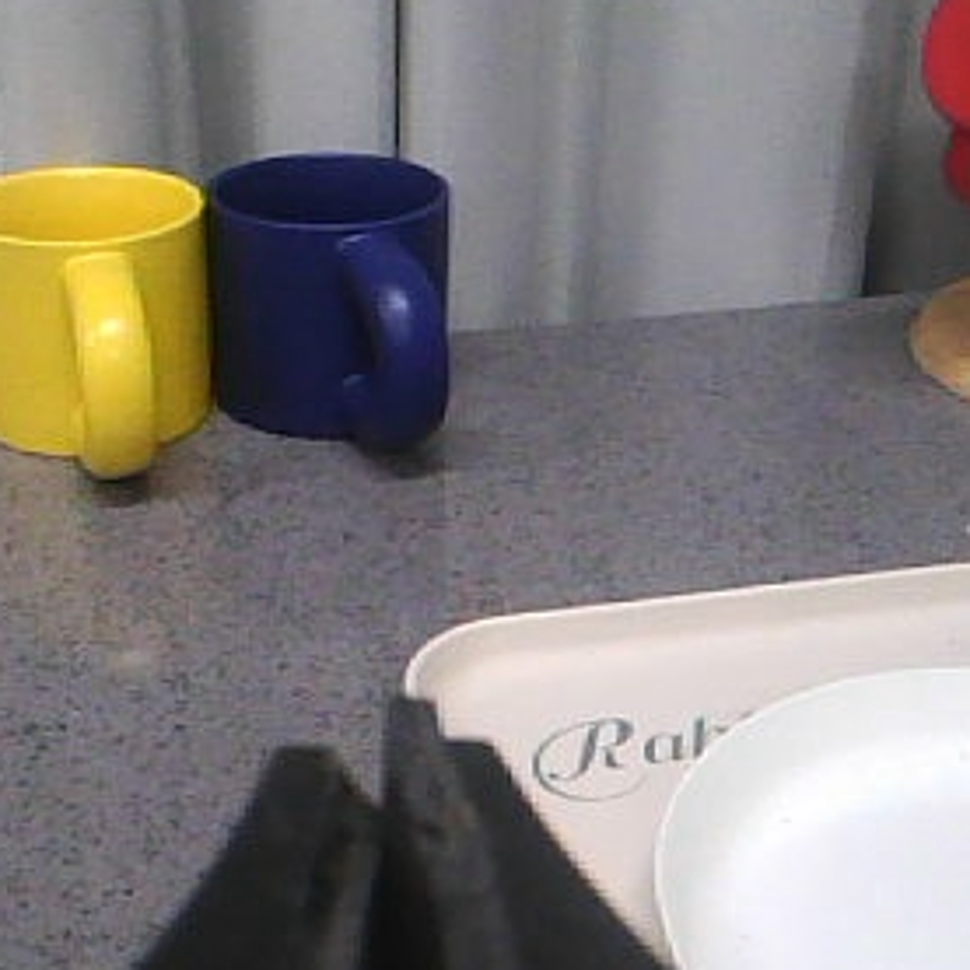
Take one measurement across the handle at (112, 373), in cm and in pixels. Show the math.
Actual size ≈ 7.4 cm
Edge pixels: (102, 252), (121, 475)
Apparent size = √((121 − 102)² + (475 − 252)²) = 224 px
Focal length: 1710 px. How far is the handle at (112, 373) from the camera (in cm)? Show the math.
Depth = focal length × actual size ÷ apparent size = 1710 × 7.4 ÷ 224 = 56.5 cm
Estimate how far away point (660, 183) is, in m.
0.696
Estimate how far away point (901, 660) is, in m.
0.481
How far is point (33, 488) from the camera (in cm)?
58.6
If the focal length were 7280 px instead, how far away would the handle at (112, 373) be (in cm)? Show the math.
Depth = focal length × actual size ÷ apparent size = 7280 × 7.4 ÷ 224 = 240.5 cm
